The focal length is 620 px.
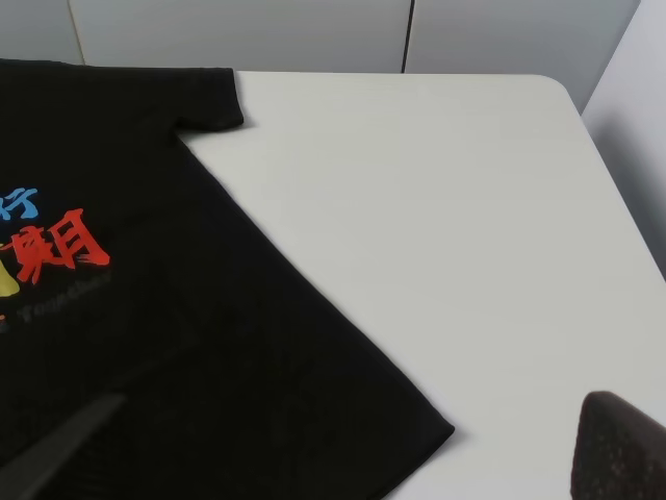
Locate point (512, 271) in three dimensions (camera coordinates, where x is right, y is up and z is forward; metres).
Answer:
(0.141, -0.013, 0.486)

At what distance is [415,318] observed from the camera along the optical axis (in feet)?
1.481

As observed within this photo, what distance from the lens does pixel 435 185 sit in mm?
547

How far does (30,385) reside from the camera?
0.403m

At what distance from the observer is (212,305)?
0.449 meters

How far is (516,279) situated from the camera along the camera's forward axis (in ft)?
1.576

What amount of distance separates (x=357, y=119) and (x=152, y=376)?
0.319 meters

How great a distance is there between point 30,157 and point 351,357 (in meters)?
0.334

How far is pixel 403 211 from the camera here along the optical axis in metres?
0.523

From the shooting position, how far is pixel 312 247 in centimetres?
49.2

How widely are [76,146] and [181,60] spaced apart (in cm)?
23.1

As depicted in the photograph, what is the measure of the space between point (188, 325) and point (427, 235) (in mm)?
201

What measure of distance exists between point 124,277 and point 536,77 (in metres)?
0.465

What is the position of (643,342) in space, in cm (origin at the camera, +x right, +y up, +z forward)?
(22.2, -6.2, 44.8)

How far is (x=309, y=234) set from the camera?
0.501 meters

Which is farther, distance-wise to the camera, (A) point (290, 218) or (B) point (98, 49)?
(B) point (98, 49)

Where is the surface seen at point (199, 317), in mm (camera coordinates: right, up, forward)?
(-92, -44, 442)

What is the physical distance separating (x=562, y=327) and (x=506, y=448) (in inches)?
4.28

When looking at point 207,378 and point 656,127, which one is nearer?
point 207,378

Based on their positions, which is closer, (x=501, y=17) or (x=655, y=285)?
(x=655, y=285)

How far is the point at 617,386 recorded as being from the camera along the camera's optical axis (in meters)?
0.423
